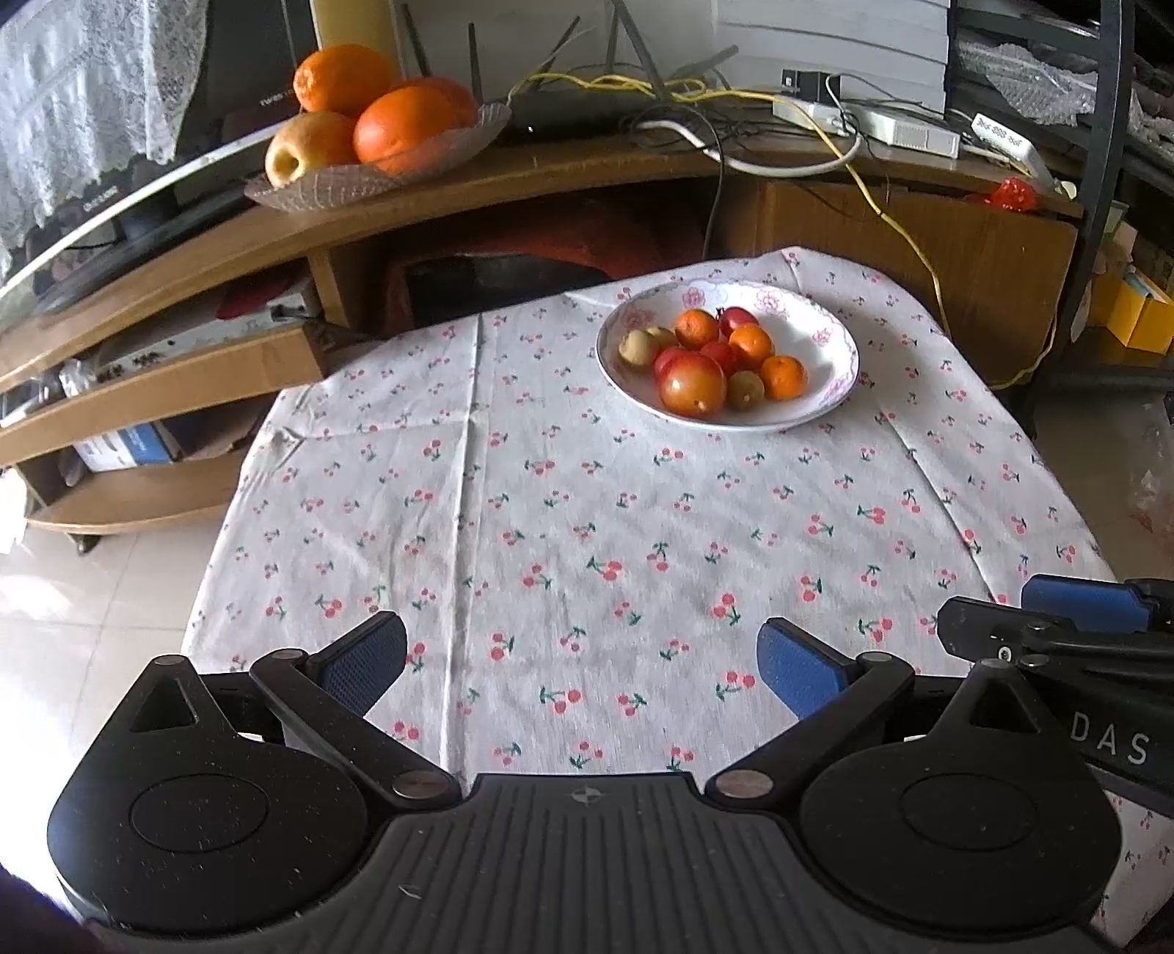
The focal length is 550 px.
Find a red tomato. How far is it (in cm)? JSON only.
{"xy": [690, 385], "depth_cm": 31.8}
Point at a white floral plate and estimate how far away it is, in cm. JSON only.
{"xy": [805, 329], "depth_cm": 38.4}
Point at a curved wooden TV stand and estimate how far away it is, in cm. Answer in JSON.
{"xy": [976, 243], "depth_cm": 43.3}
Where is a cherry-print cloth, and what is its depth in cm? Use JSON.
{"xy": [580, 561], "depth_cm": 29.4}
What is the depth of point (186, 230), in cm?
48.4
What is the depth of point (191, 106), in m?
0.41
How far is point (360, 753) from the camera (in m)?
0.07
